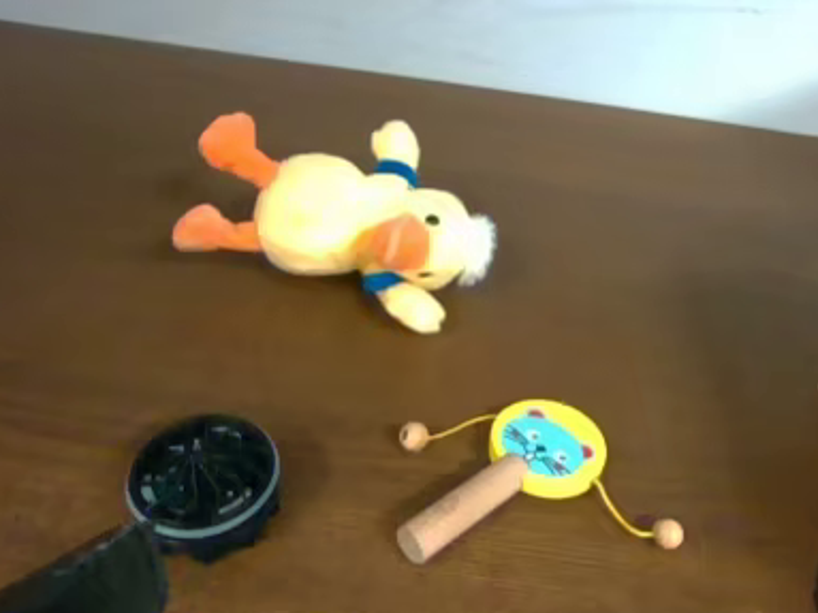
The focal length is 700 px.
Prompt: How much space is there between your fingertips and the wooden handle at (443, 522)? Use cm. Round it.
Response: 16 centimeters

